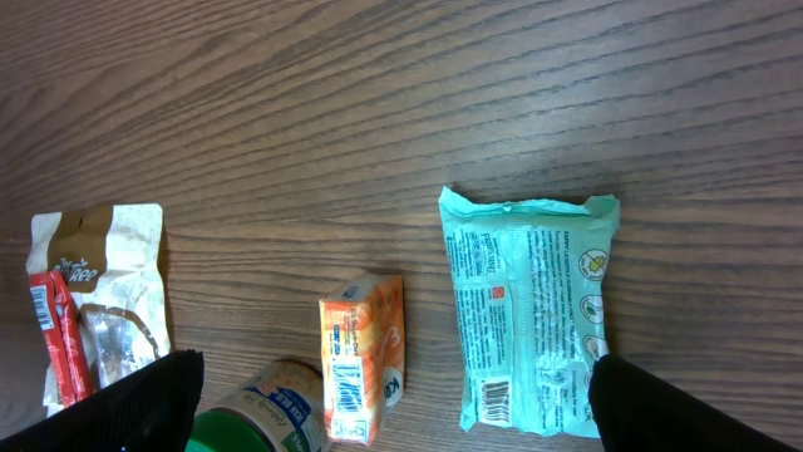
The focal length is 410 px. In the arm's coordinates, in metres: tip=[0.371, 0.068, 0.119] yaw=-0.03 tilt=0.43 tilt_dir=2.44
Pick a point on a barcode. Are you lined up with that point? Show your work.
Barcode: at (496, 402)
Going straight down, the gripper lands at: (472, 266)
Error right in the image ≈ 0.013 m
Error up in the image ≈ -0.069 m
Image right, in the arm's axes = (cos(yaw), sin(yaw)) = (cos(-0.03), sin(-0.03)) = (1.000, -0.030)
Image up, in the arm's axes = (-sin(yaw), cos(yaw)) = (0.030, 1.000)
Move = error right · image right + error up · image up = 0.013 · (1.000, -0.030) + (-0.069) · (0.030, 1.000) = (0.011, -0.069) m
Target = tip + move = (0.371, 0.068) + (0.011, -0.069) = (0.382, -0.001) m
Distance to move = √(0.011² + (-0.069)²) = 0.070 m
Lined up (within 0.02 m)? 0.070 ≥ 0.02, so no
